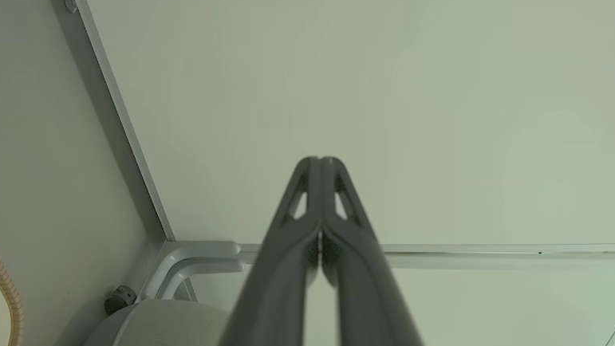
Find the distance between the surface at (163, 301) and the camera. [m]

about 0.766 metres

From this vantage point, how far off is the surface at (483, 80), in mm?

about 633 millimetres

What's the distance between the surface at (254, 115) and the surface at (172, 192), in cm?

about 29.2 centimetres

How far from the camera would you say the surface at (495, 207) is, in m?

about 0.792 metres

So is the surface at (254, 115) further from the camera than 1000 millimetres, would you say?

no

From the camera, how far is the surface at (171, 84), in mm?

about 712 millimetres

